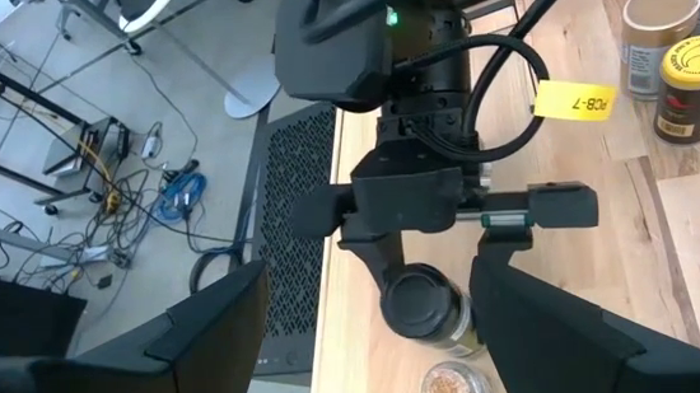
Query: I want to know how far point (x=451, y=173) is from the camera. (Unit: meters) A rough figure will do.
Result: ~0.2 metres
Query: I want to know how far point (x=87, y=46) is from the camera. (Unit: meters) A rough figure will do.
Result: ~3.7 metres
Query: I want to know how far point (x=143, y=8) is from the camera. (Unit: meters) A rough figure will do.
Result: ~1.6 metres
